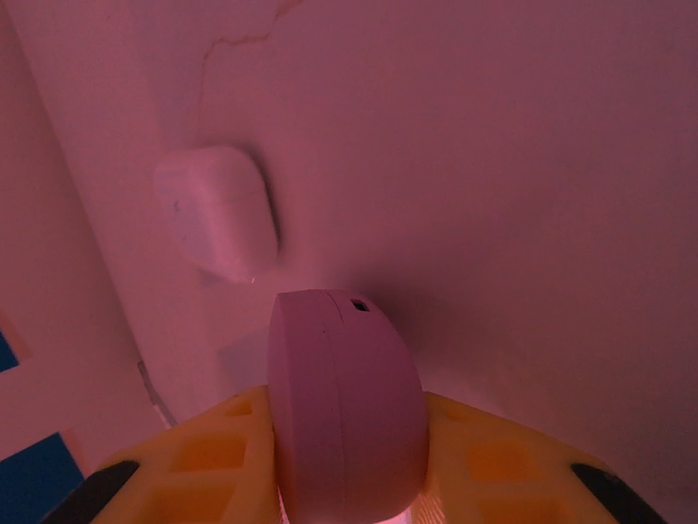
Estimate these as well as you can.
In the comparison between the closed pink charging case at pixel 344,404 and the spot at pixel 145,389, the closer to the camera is the closed pink charging case at pixel 344,404.
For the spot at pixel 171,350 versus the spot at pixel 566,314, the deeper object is the spot at pixel 171,350.
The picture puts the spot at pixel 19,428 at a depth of 55.8 centimeters.
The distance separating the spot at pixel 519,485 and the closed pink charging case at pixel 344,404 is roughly 2.8 centimeters.
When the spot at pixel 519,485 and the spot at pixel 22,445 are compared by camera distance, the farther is the spot at pixel 22,445.
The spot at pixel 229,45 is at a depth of 12.1 centimeters.
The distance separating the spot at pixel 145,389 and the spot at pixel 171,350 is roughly 35.5 centimeters.
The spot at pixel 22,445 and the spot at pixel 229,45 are 67.6 centimeters apart.
